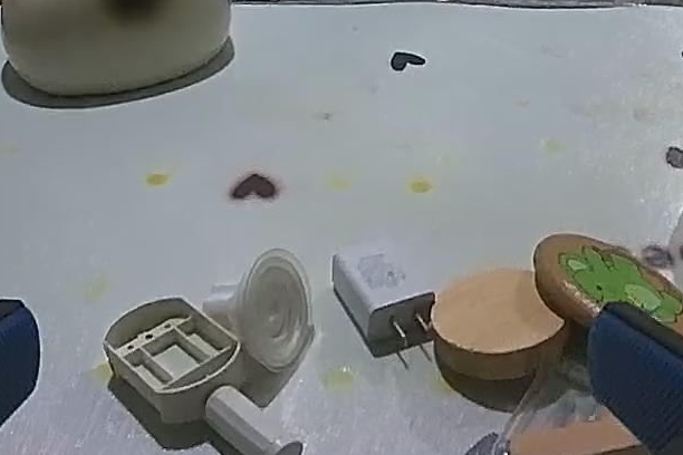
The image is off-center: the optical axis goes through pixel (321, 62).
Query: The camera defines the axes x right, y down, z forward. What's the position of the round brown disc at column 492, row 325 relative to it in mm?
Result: (81, 96, 369)
